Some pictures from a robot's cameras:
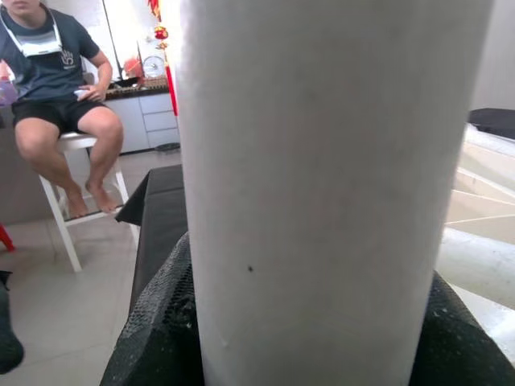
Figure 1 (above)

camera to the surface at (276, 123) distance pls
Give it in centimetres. 4.8 cm
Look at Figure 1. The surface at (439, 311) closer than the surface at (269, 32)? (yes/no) No
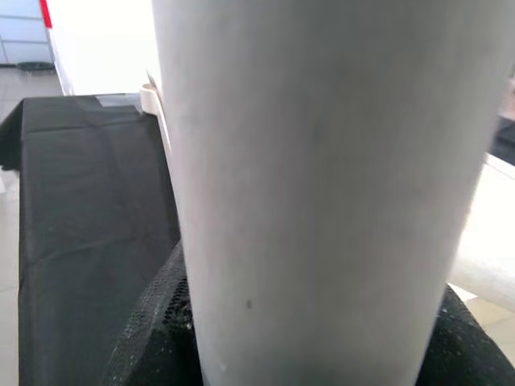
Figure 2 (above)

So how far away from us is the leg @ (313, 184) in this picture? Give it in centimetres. 5.4 cm
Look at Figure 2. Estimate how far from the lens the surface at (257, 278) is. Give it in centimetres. 6.2 cm
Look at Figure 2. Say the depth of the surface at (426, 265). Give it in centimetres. 6.2 cm
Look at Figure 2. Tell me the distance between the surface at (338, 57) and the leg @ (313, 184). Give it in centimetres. 2.0 cm
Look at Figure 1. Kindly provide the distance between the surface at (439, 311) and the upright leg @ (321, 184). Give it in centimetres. 3.9 cm
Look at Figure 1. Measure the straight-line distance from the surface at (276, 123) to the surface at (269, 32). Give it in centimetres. 1.2 cm
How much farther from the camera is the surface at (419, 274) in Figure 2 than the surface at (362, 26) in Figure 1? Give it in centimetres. 2.0 cm
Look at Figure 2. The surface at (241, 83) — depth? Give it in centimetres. 5.1 cm
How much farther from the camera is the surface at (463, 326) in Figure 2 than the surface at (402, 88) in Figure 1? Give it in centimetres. 2.2 cm
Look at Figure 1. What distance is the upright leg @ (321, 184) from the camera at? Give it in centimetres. 5.0 cm
